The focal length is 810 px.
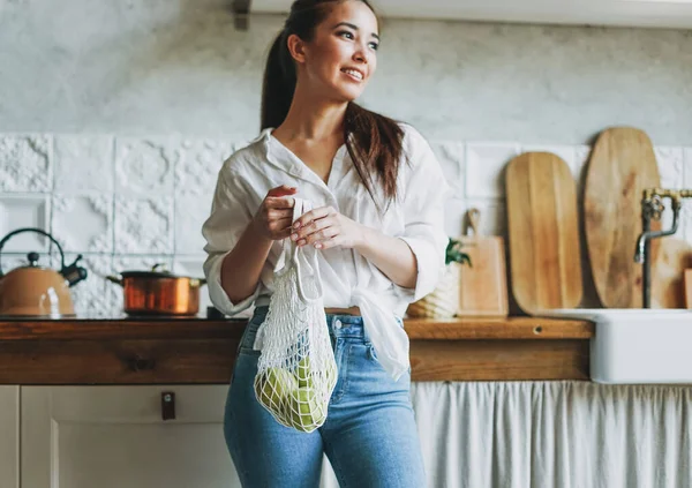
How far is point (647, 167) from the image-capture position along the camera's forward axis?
2.23 m

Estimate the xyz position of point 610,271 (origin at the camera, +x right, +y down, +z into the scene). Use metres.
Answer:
(0.72, 0.07, 2.19)

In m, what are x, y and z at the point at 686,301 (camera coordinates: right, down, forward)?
(0.91, 0.15, 2.17)

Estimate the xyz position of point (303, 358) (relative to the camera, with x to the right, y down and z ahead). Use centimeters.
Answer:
(-6, 17, 120)

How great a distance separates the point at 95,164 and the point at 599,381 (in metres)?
1.36

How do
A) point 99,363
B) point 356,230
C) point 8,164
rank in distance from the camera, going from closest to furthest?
1. point 356,230
2. point 99,363
3. point 8,164

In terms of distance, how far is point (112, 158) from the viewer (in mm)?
2129

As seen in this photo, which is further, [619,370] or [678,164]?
[678,164]

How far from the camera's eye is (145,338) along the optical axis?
160 cm

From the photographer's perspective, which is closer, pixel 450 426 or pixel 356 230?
pixel 356 230

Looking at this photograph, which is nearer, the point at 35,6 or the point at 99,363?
the point at 99,363

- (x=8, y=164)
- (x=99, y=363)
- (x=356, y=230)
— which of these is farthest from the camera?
(x=8, y=164)

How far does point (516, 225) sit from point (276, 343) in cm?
114

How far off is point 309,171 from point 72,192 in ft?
3.25

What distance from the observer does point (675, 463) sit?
5.54ft

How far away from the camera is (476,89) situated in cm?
223

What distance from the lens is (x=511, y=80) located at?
2246 mm

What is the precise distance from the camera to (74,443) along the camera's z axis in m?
1.60

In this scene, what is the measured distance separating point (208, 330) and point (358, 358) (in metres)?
0.41

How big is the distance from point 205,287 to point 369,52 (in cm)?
97

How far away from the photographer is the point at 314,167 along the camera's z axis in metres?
1.42

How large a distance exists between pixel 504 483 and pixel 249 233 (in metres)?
0.77

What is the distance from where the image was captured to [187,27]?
2158 mm
